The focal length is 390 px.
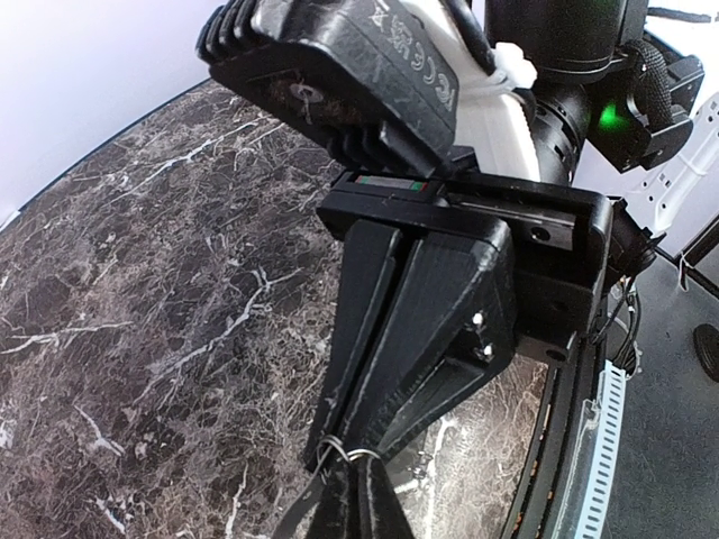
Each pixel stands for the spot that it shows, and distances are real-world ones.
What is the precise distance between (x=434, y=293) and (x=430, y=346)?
0.54 inches

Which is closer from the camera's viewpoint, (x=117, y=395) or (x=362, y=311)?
(x=362, y=311)

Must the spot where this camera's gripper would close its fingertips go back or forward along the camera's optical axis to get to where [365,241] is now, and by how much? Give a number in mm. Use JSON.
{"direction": "forward", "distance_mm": 26}

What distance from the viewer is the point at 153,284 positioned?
1.258ft

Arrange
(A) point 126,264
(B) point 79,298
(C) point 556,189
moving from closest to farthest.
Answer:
(C) point 556,189
(B) point 79,298
(A) point 126,264

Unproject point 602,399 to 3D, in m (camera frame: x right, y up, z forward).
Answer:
(0.310, -0.157, 0.385)

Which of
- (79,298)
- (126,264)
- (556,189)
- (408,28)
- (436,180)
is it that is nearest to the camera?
(408,28)

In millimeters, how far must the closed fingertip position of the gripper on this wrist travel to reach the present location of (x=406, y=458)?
265

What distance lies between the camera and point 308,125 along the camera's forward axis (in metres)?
0.08

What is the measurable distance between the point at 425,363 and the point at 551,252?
0.05 metres

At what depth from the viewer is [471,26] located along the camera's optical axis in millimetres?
66

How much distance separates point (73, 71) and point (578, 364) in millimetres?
794

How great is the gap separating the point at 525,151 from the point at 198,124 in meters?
0.59

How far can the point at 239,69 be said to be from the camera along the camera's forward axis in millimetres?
64

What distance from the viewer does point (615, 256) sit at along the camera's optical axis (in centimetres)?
41.2

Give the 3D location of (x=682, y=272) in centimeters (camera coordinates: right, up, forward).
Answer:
(65.2, -0.2, 56.0)

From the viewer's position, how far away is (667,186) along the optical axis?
318 millimetres

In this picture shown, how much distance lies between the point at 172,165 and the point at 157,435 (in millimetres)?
367

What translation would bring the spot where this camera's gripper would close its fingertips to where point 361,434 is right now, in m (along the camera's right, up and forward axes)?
(0.001, 0.010, 0.007)

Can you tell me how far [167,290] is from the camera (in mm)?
383

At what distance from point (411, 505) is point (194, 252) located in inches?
13.74

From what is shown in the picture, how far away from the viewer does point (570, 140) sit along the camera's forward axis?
5.44 inches

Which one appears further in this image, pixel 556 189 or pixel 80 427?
pixel 80 427

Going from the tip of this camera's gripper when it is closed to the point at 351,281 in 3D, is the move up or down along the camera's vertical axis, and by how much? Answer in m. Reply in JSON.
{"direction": "up", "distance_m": 0.051}

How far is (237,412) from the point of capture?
324mm

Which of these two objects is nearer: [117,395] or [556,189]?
[556,189]

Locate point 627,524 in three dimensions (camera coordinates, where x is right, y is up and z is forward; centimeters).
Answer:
(31.5, -28.8, 29.1)
